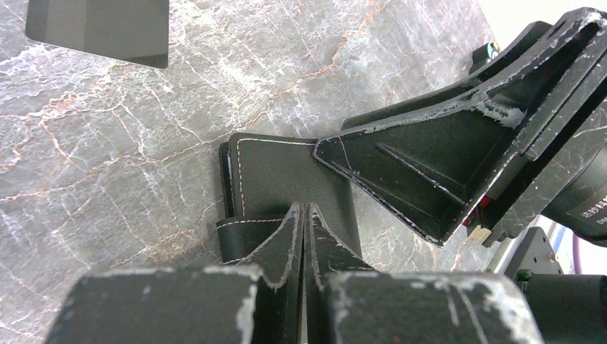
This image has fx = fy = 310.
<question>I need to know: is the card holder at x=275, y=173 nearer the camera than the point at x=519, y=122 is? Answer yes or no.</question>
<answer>No.</answer>
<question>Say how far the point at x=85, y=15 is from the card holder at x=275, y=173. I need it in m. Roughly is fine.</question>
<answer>Approximately 0.11 meters.</answer>
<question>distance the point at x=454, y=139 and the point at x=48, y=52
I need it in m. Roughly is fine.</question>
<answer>Approximately 0.18 meters.</answer>
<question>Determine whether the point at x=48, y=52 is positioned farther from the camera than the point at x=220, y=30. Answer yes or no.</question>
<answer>No.</answer>
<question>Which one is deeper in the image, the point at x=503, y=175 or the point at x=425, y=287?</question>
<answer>The point at x=503, y=175.</answer>
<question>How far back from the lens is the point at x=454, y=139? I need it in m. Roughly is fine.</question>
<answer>Approximately 0.14 meters.</answer>
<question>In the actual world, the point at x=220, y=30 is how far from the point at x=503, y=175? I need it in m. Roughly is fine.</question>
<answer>Approximately 0.16 meters.</answer>
